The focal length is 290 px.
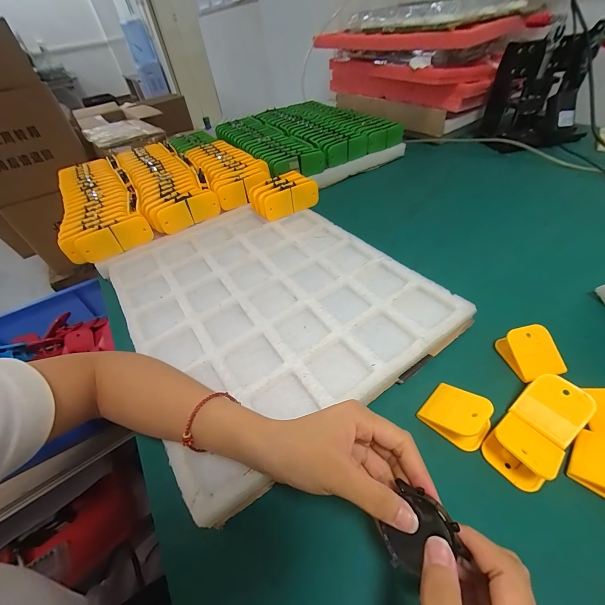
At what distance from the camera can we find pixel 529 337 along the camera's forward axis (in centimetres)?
31.4

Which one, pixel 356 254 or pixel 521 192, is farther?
pixel 521 192

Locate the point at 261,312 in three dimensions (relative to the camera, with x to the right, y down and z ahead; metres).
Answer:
(-0.053, 0.013, 0.377)

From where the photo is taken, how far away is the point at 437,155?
0.72m

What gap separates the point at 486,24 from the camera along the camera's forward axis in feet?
2.12

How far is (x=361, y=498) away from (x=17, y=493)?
1.516 feet

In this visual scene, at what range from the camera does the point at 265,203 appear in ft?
1.66

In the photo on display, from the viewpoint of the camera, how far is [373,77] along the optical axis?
2.712 feet

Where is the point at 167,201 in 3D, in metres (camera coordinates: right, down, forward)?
(-0.243, -0.181, 0.519)

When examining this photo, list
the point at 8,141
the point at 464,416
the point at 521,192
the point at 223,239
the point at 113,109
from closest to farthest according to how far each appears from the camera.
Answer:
1. the point at 464,416
2. the point at 223,239
3. the point at 521,192
4. the point at 8,141
5. the point at 113,109

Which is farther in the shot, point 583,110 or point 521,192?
point 583,110

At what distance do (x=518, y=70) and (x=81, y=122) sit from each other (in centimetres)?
233.1

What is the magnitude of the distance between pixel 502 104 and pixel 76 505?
1306 mm

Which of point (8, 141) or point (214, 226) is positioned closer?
point (214, 226)

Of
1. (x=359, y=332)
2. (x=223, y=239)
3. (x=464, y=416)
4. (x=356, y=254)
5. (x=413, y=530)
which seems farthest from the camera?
(x=223, y=239)

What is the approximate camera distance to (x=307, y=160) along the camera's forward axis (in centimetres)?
62.7

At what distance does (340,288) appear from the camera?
15.69 inches

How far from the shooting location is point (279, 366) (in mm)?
315

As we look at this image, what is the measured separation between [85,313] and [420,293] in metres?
0.60

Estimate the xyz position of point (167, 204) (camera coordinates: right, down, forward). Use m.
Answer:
(-0.240, -0.174, 0.513)

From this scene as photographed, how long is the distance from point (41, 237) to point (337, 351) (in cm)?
182.4

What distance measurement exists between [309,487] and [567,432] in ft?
0.79

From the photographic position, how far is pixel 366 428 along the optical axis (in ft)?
0.68
